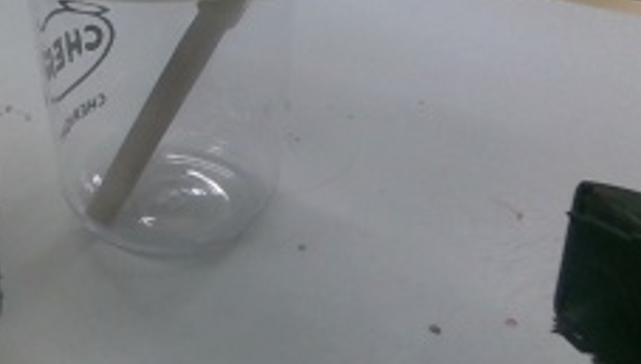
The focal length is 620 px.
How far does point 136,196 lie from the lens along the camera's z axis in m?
0.169

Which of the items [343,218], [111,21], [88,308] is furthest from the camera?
[343,218]

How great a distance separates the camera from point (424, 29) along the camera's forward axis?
369 mm

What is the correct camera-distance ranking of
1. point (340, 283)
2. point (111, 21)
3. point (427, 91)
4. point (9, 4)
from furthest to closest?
point (9, 4), point (427, 91), point (340, 283), point (111, 21)

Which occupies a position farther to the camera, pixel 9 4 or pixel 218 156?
pixel 9 4

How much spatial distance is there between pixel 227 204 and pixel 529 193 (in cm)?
11.9

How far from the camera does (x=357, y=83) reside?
304 millimetres

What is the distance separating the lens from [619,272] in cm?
8.5

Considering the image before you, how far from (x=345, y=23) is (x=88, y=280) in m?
0.242

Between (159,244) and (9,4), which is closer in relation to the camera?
(159,244)

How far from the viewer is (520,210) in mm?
234

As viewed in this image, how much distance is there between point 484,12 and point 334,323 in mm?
282

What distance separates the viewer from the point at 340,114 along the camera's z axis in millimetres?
276

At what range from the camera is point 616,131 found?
290 millimetres

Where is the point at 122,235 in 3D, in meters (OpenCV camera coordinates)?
(-0.060, 0.016, 0.180)

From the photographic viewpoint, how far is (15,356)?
0.495ft

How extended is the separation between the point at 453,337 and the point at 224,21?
106 mm

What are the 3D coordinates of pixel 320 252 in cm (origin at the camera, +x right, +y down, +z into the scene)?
(-0.1, 2.3, 20.0)

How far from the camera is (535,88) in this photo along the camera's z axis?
31.6cm

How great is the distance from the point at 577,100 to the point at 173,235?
0.214 meters

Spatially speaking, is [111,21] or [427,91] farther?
[427,91]

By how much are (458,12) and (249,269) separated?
26.7cm

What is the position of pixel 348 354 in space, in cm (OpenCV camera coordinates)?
(0.7, 4.6, 16.9)
